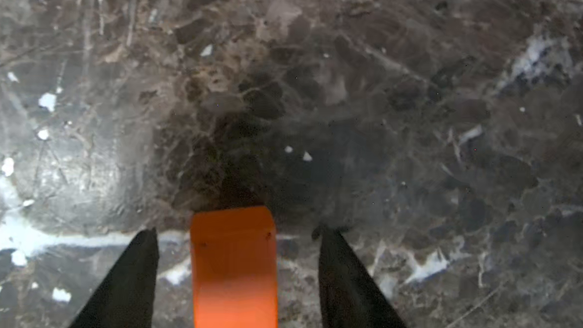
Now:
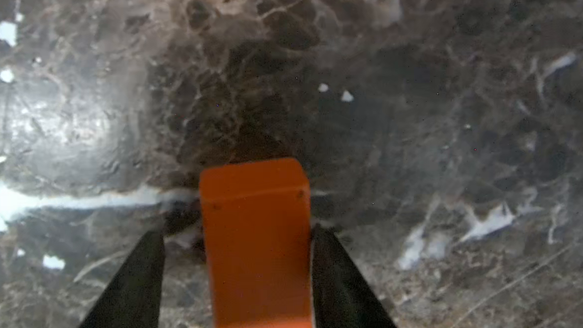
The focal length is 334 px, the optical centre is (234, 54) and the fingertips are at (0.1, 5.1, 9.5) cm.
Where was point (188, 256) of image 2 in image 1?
[176, 292]
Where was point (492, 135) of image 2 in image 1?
[423, 191]
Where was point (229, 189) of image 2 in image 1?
[213, 230]
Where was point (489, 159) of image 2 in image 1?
[423, 211]
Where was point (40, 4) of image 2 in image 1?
[76, 81]
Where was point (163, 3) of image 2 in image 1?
[168, 82]
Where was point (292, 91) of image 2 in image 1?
[264, 151]
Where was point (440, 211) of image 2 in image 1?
[386, 256]
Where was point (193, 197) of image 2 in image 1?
[183, 239]
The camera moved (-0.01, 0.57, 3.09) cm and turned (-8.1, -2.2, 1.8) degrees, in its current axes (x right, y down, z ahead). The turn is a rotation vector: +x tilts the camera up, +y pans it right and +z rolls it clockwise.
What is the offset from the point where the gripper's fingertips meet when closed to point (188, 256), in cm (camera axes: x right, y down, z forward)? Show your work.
In image 1: (176, 292)
Lens distortion: small, but non-square pixels can throw off triangulation
Depth ~ 10.7 cm
Right of the camera ~ -1.5 cm
Down from the camera ~ 6.0 cm
From the fingertips = (right, down, depth) - fingertips = (-1.5, 6.0, 10.7) - (0.1, 5.1, 9.5) = (-1.6, 0.9, 1.2) cm
Between the fingers? maybe
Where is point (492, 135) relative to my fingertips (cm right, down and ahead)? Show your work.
In image 1: (423, 191)
Lens distortion: small
With the camera's turn undone = (423, 191) rotated by (8.1, 2.2, -1.8) degrees = (435, 135)
Shift in x = 435 - 492 = -57 px
Pixels from centre = 435 - 234 = 201 px
Depth = (focal length * move right - pixels from centre * move ahead) / shift = (334 * (-0.01) - 201 * 3.09) / (-57) = (-3.34 - 621.09) / (-57) = -624.43 / (-57) = 11.0 cm
Right of the camera ~ 8.5 cm
Down from the camera ~ 2.4 cm
From the fingertips = (right, down, depth) - fingertips = (8.5, 2.4, 11.0) - (0.1, 5.1, 9.5) = (8.4, -2.7, 1.5) cm
Between the fingers? no
